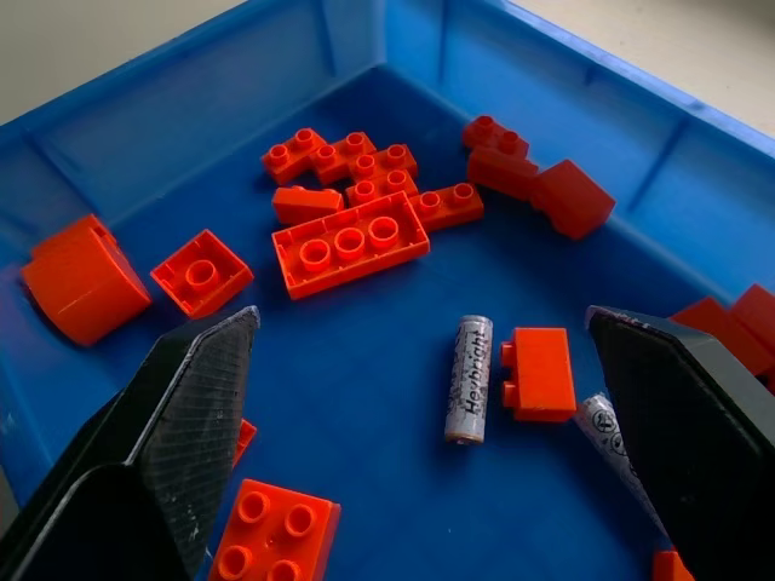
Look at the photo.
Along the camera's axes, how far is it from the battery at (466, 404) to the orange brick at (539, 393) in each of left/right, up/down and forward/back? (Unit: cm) 2.3 cm to the right, then 0.4 cm up, then 0.4 cm back
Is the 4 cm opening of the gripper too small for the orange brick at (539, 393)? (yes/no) no
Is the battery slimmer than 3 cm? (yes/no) yes
